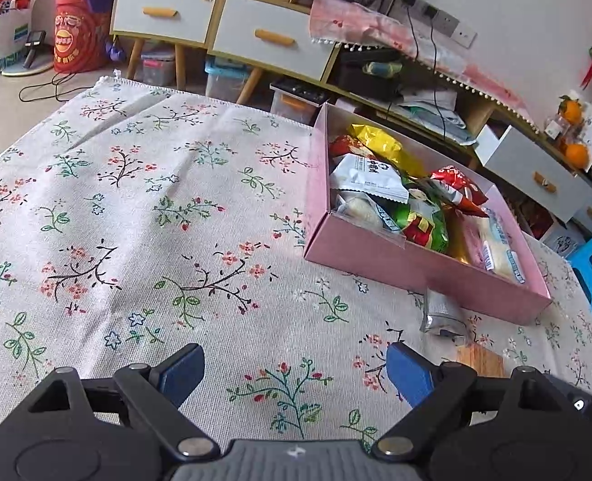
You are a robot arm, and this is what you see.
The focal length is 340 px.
Does the gap between the lens and the silver packet seen at (440, 315) exceed 47cm?

No

Report the depth value at the box seen at (389, 256). I need it in cm.

Around 22.9cm

I want to know how far pixel (204, 41) is from the camera. I need it in cm.

Around 91.4cm

closest to cam between pixel (417, 375) and the pale cloth seen at (125, 214)?

Pixel (417, 375)

How far is pixel (539, 387) from me, looking through this camera? I need it in cm.

Around 6.9cm

